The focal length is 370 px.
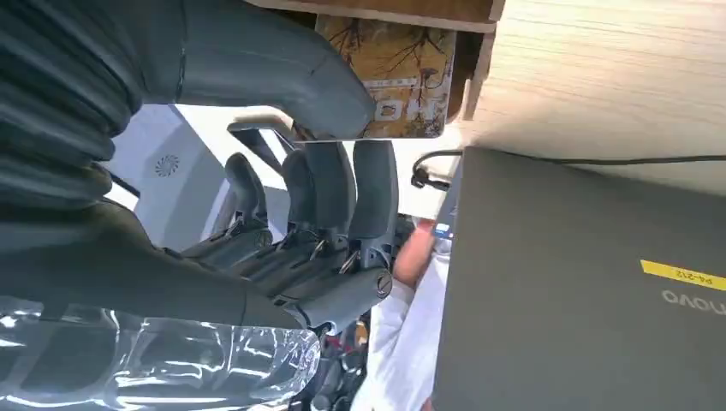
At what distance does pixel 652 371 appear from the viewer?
0.231 metres

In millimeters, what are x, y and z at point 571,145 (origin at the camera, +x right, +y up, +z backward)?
(188, 57, -333)

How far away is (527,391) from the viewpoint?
220mm

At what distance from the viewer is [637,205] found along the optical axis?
331mm

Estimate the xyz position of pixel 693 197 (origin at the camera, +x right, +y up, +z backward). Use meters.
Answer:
(0.307, 0.010, -0.342)

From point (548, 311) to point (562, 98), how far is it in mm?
163

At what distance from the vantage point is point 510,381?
0.224 meters

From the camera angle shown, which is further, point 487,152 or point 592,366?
point 487,152

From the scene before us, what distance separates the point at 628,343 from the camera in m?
0.243

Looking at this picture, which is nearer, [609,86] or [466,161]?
[609,86]

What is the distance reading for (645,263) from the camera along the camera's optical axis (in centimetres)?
28.7

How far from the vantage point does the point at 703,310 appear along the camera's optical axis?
10.28 inches

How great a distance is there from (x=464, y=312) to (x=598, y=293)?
0.104 meters

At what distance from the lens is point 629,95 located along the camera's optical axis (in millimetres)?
269

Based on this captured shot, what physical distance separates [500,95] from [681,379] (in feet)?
0.751

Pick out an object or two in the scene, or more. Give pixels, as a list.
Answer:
- card [389,80]

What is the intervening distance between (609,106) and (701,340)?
0.175 metres
